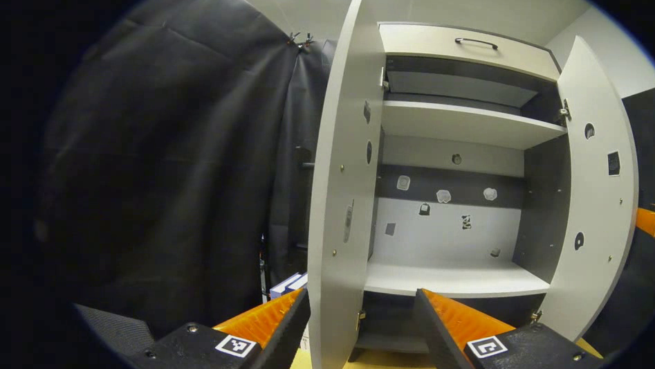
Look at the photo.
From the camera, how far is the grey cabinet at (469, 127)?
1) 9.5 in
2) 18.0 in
2
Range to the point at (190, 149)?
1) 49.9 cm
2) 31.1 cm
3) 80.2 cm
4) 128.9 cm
1
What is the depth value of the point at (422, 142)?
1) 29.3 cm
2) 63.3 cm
2
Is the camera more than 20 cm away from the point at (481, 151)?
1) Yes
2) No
1
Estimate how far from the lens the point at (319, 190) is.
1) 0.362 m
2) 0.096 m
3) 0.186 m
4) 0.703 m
3
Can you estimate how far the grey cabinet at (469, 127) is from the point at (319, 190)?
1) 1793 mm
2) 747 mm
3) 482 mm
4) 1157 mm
3
